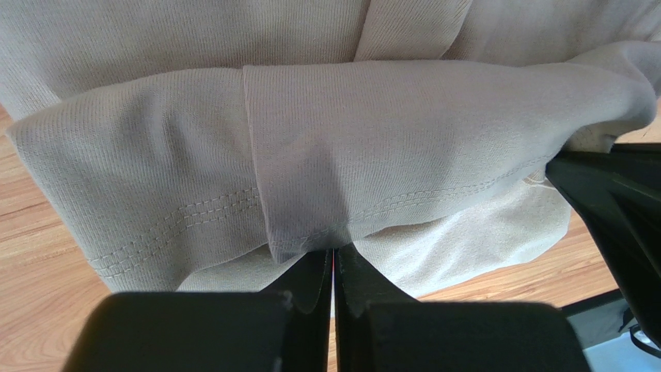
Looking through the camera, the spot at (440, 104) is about 9.2 cm away.
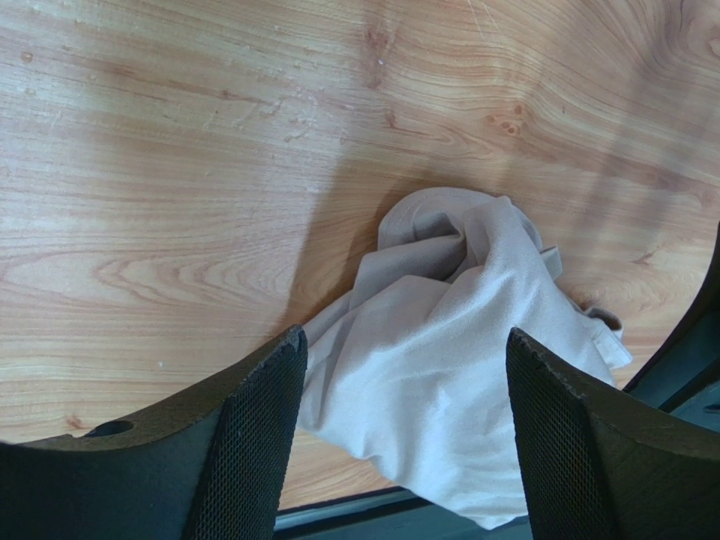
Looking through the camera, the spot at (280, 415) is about 12.0 cm away.
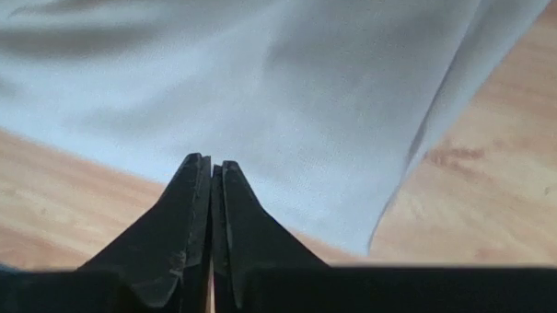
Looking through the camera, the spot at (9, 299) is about 3.3 cm away.
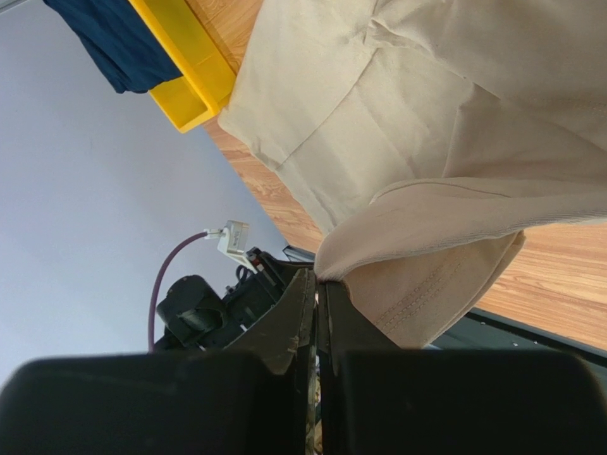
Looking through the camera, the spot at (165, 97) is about 72.5 cm away.
